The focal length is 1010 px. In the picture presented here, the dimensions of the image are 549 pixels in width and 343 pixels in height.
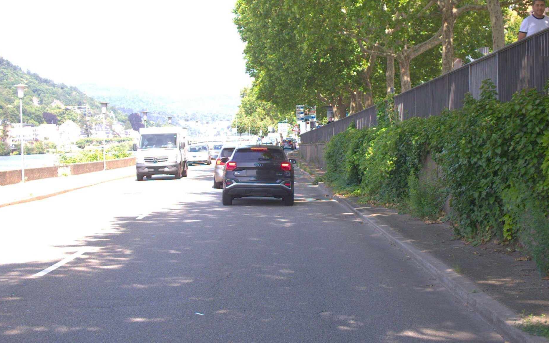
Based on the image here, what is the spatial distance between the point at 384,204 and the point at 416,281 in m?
11.0

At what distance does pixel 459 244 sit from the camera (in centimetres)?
1398

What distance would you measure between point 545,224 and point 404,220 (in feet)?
27.6

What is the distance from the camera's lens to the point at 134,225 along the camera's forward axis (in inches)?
744

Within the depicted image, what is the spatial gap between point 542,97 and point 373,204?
11.7 meters

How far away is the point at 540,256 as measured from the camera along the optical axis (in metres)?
10.2

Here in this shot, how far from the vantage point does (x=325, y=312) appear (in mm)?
9303

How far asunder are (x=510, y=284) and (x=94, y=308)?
405 cm

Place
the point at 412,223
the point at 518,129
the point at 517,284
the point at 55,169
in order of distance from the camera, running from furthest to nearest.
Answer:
the point at 55,169 > the point at 412,223 > the point at 518,129 > the point at 517,284

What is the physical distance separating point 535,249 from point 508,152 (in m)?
1.41

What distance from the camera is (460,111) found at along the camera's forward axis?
1687 centimetres

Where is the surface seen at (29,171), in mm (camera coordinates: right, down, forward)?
(-10032, 4, 41240)

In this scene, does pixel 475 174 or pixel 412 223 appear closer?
pixel 475 174

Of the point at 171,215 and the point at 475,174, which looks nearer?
the point at 475,174

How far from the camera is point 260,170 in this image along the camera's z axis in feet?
80.2

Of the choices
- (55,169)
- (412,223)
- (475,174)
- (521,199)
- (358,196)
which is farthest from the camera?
(55,169)

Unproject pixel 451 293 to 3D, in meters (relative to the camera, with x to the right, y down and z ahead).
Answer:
(1.84, 1.26, 10.50)

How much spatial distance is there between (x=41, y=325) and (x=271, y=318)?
1.99 meters

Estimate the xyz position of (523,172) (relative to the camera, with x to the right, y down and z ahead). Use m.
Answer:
(2.84, 0.02, 11.48)

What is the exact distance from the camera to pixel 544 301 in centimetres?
901

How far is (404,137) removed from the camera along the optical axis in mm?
20860

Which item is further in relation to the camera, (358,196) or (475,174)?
(358,196)

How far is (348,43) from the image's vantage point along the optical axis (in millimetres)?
48260
